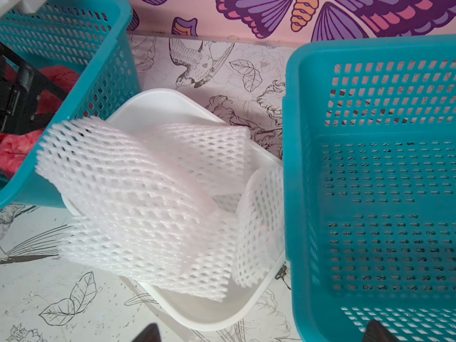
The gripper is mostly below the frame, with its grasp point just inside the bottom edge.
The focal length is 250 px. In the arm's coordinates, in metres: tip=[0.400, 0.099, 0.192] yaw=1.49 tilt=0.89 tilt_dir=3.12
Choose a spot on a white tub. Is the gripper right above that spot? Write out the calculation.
White tub: pixel (205, 317)
Where the gripper would land: (274, 324)
Error right in the image ~ -0.057 m
Error up in the image ~ 0.005 m
Image right, in the arm's axes = (cos(yaw), sin(yaw)) = (cos(1.49), sin(1.49)) = (0.081, 0.997)
Image up, in the arm's axes = (-sin(yaw), cos(yaw)) = (-0.997, 0.081)
Move = error right * image right + error up * image up = -0.057 * (0.081, 0.997) + 0.005 * (-0.997, 0.081) = (-0.010, -0.056) m
Goal = tip + move = (0.400, 0.099) + (-0.010, -0.056) = (0.390, 0.043) m
Length of the move = sqrt((-0.010)**2 + (-0.056)**2) = 0.057 m
Lined up (within 0.02 m)? 0.057 >= 0.02, so no
